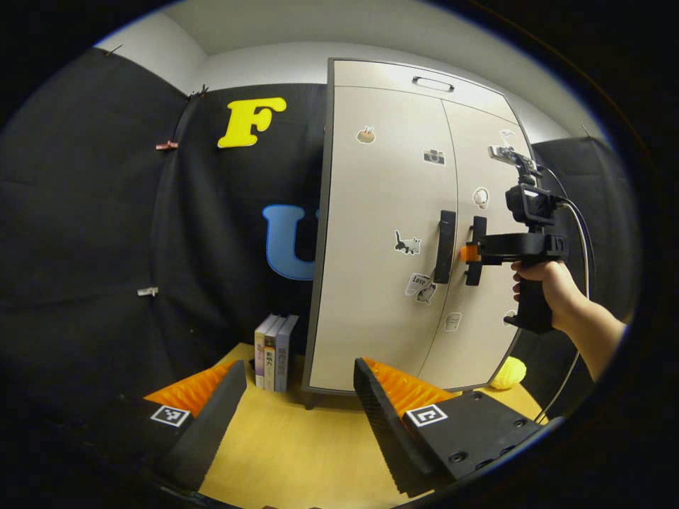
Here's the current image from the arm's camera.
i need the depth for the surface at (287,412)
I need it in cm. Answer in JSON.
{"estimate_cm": 48.9}
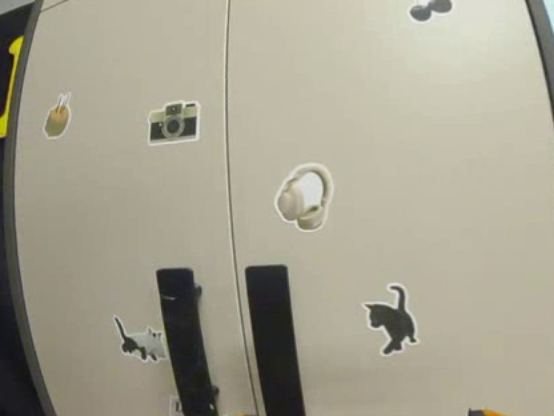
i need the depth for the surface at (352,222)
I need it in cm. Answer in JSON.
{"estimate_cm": 30.1}
